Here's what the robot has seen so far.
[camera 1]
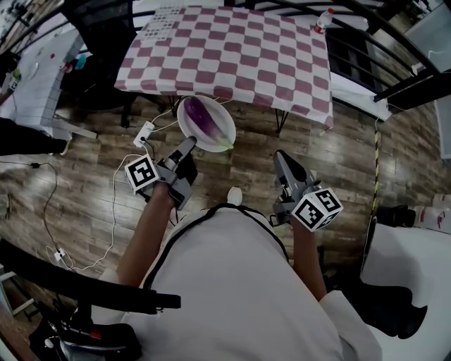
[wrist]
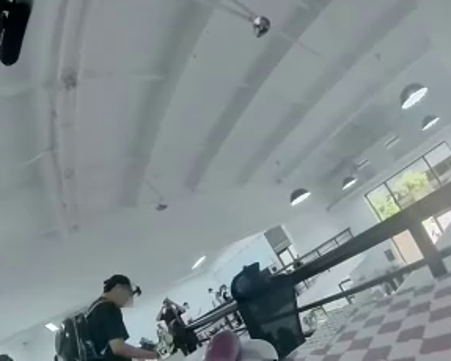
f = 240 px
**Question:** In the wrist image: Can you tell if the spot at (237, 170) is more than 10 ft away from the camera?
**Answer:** Yes.

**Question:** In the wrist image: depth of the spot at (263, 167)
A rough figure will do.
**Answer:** 19 ft.

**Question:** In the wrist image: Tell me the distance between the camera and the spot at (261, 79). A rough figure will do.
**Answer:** 13 ft.

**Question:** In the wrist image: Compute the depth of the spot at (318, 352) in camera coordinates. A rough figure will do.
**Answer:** 2 ft.

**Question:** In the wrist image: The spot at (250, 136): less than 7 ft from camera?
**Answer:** No.

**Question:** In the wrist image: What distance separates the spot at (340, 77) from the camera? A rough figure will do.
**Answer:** 14 ft.

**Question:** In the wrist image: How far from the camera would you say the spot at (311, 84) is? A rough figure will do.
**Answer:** 14 ft.

